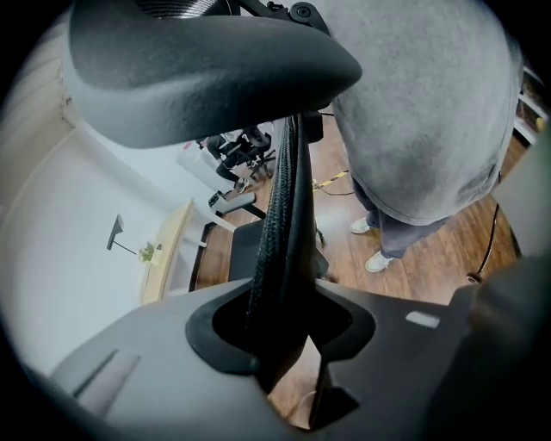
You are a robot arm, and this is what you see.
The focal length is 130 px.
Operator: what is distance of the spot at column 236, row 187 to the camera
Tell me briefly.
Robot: Close to 2.287 metres.
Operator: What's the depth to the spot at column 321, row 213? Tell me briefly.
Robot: Close to 1.129 metres.
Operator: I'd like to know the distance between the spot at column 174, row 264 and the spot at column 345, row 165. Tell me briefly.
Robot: 1.759 metres
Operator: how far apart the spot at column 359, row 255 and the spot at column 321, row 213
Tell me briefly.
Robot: Looks like 0.478 metres.
